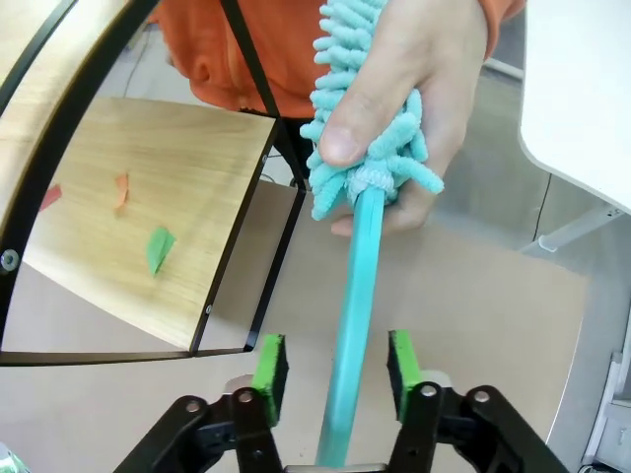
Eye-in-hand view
Which is more close to camera, the point at (563, 65) or the duster at (357, 266)?

the duster at (357, 266)

what depth is the point at (325, 101) at

176 mm

How far is the point at (30, 224) from the duster at (357, 266)?

129 mm

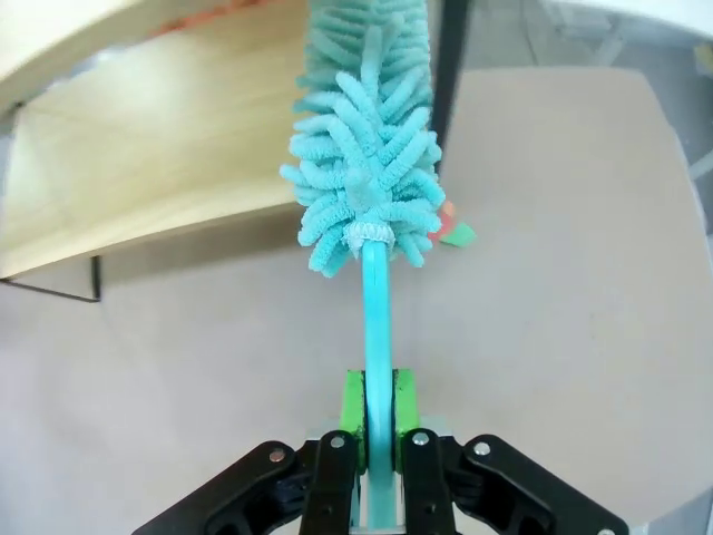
Which is more close to camera, the point at (224, 373) or the point at (309, 148)?

the point at (309, 148)

what depth is the point at (191, 489) at

394 mm

How far is the teal duster at (362, 167) from the point at (274, 288)?

305 mm

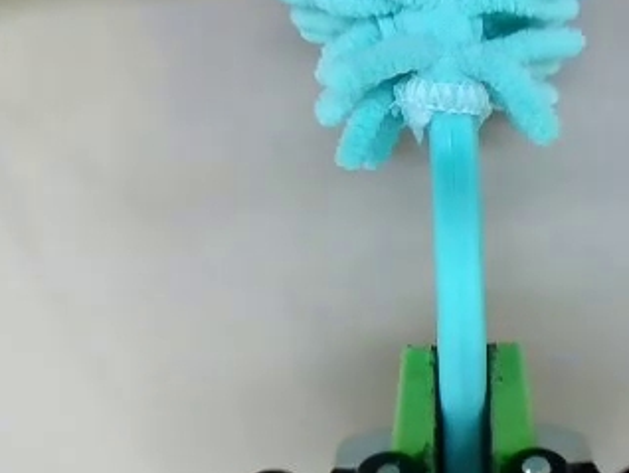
Which is more close to camera, the point at (62, 242) or the point at (519, 276)?

the point at (519, 276)

what depth is the point at (26, 252) at

269 mm

How far is the point at (62, 242) from the point at (64, 216)?

10 mm

